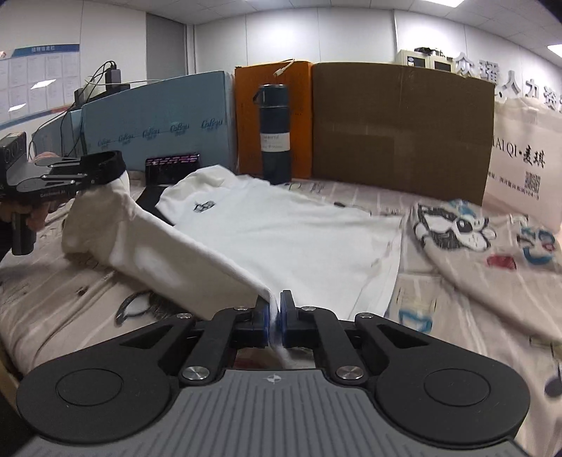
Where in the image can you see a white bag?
(527, 158)

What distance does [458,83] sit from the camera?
359 mm

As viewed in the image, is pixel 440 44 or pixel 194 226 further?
pixel 440 44

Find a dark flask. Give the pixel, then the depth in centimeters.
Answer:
(276, 140), 52.2 centimeters

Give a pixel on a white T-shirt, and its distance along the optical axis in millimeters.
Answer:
(291,229), 351 millimeters

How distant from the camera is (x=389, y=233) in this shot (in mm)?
330

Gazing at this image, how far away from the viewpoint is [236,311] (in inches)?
3.86

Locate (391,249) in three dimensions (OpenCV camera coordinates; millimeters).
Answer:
(146, 19, 296)

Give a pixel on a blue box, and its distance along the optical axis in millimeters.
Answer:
(158, 129), 596 millimeters

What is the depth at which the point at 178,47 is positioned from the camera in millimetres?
3320

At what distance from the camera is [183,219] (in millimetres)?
382

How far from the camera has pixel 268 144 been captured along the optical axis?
530mm

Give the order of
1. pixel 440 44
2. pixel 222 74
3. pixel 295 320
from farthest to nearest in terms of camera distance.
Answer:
1. pixel 440 44
2. pixel 222 74
3. pixel 295 320

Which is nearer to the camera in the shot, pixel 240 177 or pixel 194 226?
pixel 194 226

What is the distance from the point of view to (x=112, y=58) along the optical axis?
7.328ft

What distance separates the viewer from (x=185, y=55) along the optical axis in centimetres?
355.8

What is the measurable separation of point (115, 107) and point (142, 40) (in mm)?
3371

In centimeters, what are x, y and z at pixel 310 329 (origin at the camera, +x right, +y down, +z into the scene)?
(1.4, 3.5, 9.1)

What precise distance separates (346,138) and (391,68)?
193mm

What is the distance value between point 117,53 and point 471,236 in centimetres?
374.7

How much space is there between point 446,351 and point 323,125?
1.867 ft

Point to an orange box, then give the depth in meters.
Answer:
(247,116), 0.603 meters

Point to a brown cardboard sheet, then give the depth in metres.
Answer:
(400, 127), 0.466 metres
